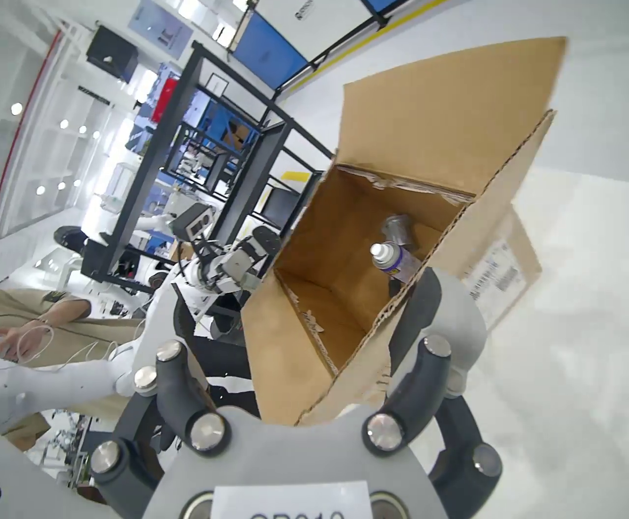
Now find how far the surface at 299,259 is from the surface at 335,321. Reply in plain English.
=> Going straight from the surface at 335,321 to the surface at 299,259 covers 15 centimeters.
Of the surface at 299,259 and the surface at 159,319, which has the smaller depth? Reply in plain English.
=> Of the surface at 299,259 and the surface at 159,319, the one in front from the camera's view is the surface at 159,319.
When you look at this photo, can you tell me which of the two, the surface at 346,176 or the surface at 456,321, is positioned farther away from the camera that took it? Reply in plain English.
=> Of the surface at 346,176 and the surface at 456,321, the more remote from the camera is the surface at 346,176.
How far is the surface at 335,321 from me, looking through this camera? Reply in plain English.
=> In this image, the depth of the surface at 335,321 is roughly 41 centimeters.
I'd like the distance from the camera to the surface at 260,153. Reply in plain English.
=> Seen from the camera, the surface at 260,153 lies at a depth of 102 centimeters.
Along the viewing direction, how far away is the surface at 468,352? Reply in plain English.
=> The photo places the surface at 468,352 at a depth of 8 centimeters.
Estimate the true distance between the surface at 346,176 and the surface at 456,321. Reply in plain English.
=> The real-world distance between the surface at 346,176 and the surface at 456,321 is approximately 40 centimeters.
